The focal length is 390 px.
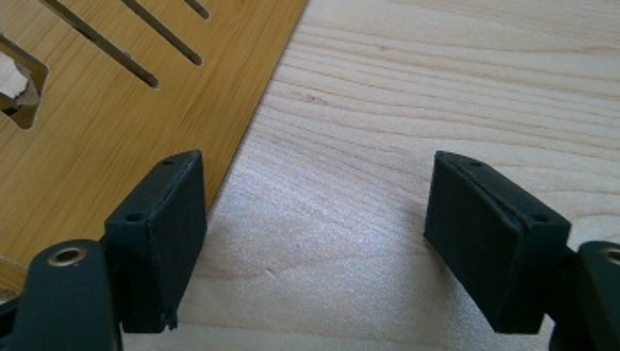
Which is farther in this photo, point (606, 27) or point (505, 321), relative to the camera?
point (606, 27)

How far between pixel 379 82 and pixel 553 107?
56mm

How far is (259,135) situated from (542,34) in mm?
111

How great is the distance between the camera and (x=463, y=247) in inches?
3.14

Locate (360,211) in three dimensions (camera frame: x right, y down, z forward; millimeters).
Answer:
(14, 10, 111)

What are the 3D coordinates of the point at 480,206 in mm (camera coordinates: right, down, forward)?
(32, 6, 74)

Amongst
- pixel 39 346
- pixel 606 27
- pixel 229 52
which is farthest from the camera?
pixel 606 27

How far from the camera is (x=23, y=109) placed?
75 millimetres

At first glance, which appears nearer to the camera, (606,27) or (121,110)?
(121,110)

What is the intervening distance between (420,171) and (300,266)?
0.046 metres

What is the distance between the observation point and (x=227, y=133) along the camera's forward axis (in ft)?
0.388

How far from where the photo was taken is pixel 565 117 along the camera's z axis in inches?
5.02

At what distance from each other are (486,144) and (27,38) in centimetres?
12.4

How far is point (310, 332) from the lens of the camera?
9.5cm

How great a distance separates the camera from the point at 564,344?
64 mm

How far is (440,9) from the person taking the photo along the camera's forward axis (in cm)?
15.0

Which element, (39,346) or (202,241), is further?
(202,241)

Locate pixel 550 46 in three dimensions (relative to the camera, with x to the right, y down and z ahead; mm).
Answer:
(86, -46, 142)

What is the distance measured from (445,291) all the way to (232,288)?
5.5 centimetres

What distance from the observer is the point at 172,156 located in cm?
8.5

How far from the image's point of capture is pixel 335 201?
0.367 ft

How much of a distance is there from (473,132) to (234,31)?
0.085m

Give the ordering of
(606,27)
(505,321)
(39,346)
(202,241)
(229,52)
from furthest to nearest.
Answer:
(606,27) → (229,52) → (202,241) → (505,321) → (39,346)
